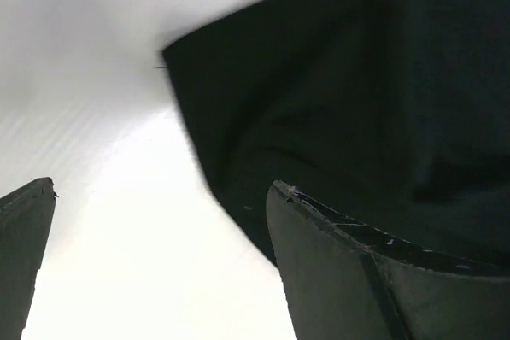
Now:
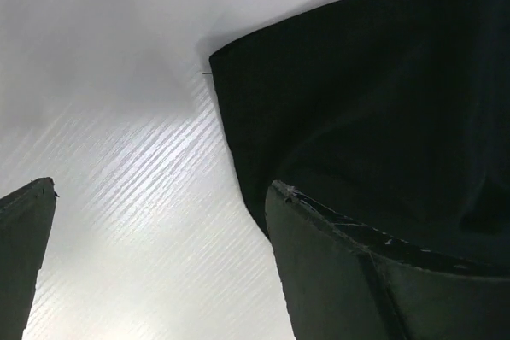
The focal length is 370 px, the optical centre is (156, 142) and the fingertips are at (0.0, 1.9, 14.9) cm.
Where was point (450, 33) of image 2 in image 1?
[385, 19]
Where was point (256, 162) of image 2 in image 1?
[218, 148]
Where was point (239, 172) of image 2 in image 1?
[202, 158]
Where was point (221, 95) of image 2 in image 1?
[177, 86]
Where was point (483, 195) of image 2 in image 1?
[432, 169]
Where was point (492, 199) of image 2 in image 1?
[444, 173]
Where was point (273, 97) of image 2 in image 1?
[227, 86]
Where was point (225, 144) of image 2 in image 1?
[186, 132]
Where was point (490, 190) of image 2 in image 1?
[438, 164]
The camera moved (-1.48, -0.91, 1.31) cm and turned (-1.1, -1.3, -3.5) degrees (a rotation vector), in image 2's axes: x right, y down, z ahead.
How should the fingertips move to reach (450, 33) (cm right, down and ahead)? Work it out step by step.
Same point in image 1: (385, 19)
Lens distortion: small
Corrected for the turn = (385, 19) rotated by (1.1, 1.3, 3.5) degrees = (406, 24)
Parallax in x = 406 − 450 = -44 px
Pixels from centre = 406 − 156 = 250 px
Depth = (focal length × move right − pixels from centre × move ahead) ÷ parallax = (370 × (-1.48) − 250 × 1.31) ÷ (-44) = (-547.6 − 327.5) ÷ (-44) = -875.1 ÷ (-44) = 19.9 cm
Right of the camera ≈ 16.1 cm
Down from the camera ≈ -5.9 cm
From the fingertips = (right, down, depth) − fingertips = (16.1, -5.9, 19.9) − (0.0, 1.9, 14.9) = (16.1, -7.8, 5.0) cm
Is that point where the fingertips would close? no
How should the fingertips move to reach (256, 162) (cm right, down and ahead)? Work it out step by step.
Same point in image 1: (218, 148)
Lens distortion: small
Corrected for the turn = (218, 148) rotated by (1.1, 1.3, 3.5) degrees = (226, 145)
Parallax in x = 226 − 256 = -30 px
Pixels from centre = 226 − 156 = 70 px
Depth = (focal length × move right − pixels from centre × move ahead) ÷ parallax = (370 × (-1.48) − 70 × 1.31) ÷ (-30) = (-547.6 − 91.7) ÷ (-30) = -639.3 ÷ (-30) = 21.3 cm
Right of the camera = (x − centre x) × depth ÷ focal length = (256 − 156) × 21.3 ÷ 370 = 5.8 cm
Down from the camera = (y − centre y) × depth ÷ focal length = (162 − 142) × 21.3 ÷ 370 = 1.2 cm
From the fingertips = (right, down, depth) − fingertips = (5.8, 1.2, 21.3) − (0.0, 1.9, 14.9) = (5.8, -0.7, 6.4) cm
Is that point where the fingertips would close? no
